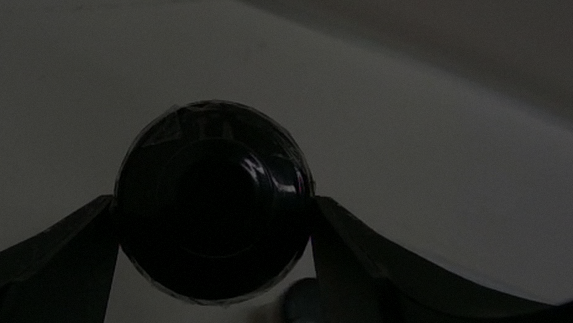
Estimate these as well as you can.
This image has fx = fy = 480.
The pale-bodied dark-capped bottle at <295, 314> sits 28.3 cm from the camera.
